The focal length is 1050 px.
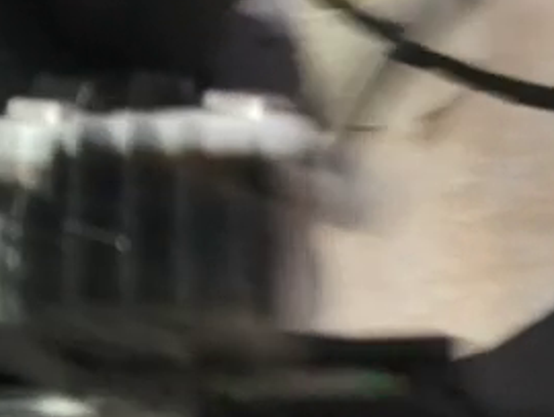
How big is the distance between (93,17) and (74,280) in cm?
10.8

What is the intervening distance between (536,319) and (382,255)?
106 millimetres

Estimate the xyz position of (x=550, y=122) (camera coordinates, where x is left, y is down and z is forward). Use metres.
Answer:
(-0.149, -0.047, 0.557)

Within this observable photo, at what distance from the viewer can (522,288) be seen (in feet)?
1.598

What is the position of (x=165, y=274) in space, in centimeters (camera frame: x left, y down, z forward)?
(1.0, 0.6, 9.6)

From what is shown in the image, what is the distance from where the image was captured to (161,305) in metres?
0.096

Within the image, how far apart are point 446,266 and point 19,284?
43.7 centimetres

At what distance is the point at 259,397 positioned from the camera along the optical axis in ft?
0.553

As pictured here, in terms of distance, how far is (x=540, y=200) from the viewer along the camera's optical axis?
0.521m

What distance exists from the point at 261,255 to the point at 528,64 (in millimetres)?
529

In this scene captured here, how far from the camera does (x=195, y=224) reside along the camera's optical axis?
3.86 inches

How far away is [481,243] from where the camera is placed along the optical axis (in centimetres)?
51.9

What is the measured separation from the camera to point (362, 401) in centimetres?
16.8

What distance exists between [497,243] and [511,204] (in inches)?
1.04

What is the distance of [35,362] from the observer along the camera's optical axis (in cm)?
11.1

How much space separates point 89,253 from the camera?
0.317 ft

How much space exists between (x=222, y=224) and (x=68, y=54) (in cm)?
11.1

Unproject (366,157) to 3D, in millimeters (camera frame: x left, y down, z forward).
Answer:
(-51, -30, 602)
